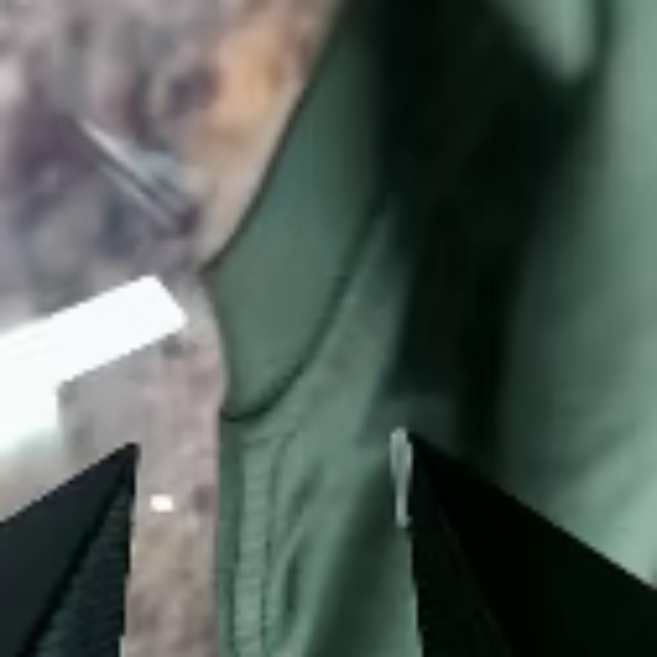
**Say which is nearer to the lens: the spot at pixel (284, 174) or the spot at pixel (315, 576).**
The spot at pixel (284, 174)

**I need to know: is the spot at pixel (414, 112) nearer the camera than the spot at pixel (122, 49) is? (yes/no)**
No

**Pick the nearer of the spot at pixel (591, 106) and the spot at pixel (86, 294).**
The spot at pixel (86, 294)

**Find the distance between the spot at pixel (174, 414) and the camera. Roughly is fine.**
273 mm

